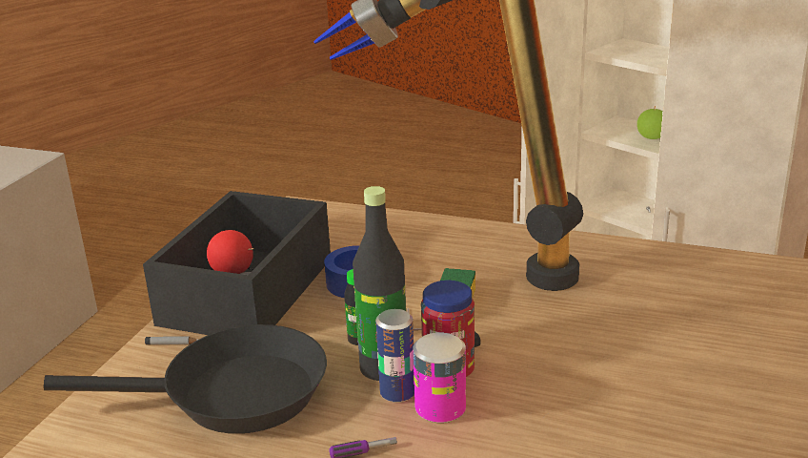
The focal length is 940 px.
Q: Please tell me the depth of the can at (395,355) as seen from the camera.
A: Depth: 1.34 metres.
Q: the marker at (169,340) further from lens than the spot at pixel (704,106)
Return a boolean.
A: false
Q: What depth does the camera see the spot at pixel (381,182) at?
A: I'd estimate 3.97 metres.
